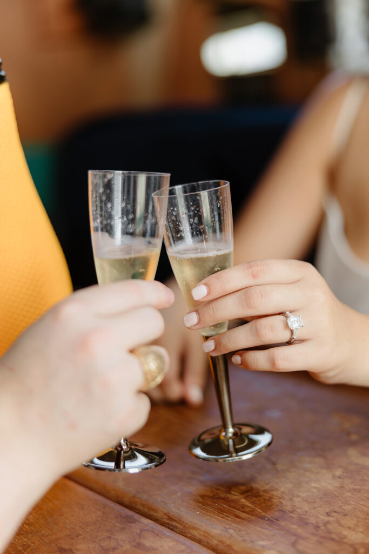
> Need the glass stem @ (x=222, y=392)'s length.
Estimated 2.7 inches.
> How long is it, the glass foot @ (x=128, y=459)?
2.1 inches, roughly.
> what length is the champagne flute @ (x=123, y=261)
Best guess, 7.3 inches.
